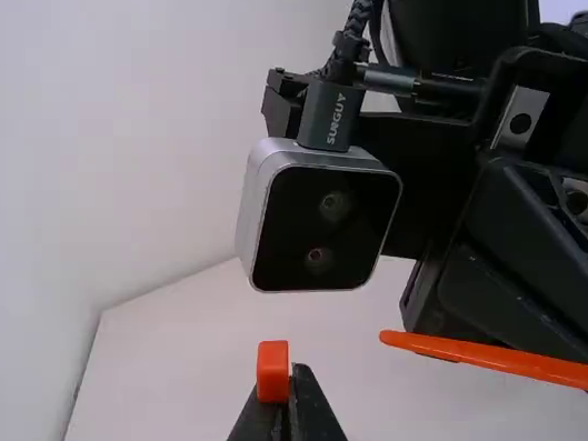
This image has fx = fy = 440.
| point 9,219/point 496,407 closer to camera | Point 496,407. |
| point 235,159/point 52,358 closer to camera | Point 52,358. |
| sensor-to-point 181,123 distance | 84 cm. |
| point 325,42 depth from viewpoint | 84 cm. |
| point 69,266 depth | 88 cm. |
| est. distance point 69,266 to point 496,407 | 81 cm. |
